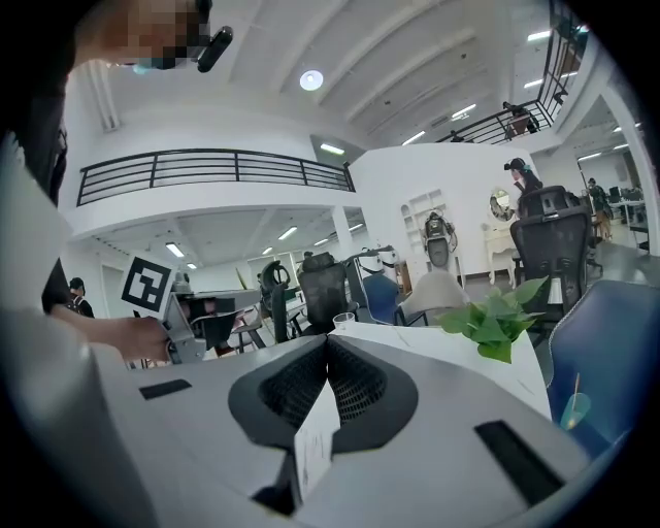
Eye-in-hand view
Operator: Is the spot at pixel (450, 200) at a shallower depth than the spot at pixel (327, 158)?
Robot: yes
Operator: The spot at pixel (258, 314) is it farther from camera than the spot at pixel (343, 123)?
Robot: no
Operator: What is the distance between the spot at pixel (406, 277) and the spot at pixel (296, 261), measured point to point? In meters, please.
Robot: about 4.97 m
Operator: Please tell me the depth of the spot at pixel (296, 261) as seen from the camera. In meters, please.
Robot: about 6.78 m
